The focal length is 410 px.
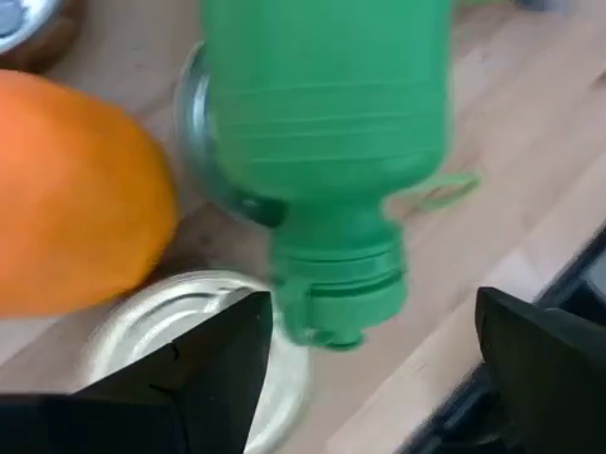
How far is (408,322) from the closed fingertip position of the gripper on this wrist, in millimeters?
129

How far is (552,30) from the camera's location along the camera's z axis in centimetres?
23.7

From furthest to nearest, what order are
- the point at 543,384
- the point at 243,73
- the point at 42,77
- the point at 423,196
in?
the point at 423,196 → the point at 42,77 → the point at 243,73 → the point at 543,384

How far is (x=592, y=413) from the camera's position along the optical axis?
0.061 metres

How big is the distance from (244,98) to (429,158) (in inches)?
1.90

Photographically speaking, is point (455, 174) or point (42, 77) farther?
point (455, 174)

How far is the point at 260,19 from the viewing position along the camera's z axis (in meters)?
0.089

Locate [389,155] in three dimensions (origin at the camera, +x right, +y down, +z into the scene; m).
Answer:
(0.021, -0.017, 0.096)

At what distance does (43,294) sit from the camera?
11.5 cm

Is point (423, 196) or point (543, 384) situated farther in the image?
point (423, 196)

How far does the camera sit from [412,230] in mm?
219

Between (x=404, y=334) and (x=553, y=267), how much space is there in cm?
12.0

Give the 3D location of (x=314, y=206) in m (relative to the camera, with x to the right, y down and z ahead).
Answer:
(0.003, -0.005, 0.105)

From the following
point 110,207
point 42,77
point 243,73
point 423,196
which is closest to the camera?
point 243,73

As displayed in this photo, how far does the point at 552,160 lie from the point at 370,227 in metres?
0.202

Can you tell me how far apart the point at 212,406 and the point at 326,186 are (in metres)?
0.054

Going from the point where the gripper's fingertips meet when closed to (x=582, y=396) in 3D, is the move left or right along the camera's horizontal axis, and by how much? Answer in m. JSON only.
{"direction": "right", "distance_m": 0.028}

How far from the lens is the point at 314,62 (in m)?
0.089

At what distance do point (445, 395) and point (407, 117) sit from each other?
204 mm

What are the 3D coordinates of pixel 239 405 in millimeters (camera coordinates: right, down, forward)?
(-13, 36, 82)

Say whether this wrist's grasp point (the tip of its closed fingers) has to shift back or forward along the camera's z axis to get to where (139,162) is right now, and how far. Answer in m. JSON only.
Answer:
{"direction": "forward", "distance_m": 0.020}

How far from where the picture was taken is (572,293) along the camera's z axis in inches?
10.51

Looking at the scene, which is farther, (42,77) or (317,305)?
(42,77)

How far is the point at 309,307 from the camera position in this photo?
11.3cm

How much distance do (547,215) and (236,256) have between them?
0.653ft

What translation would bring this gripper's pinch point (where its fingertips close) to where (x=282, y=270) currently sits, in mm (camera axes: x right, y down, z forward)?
(-24, -8, 9)

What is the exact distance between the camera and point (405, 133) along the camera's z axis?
0.096 meters
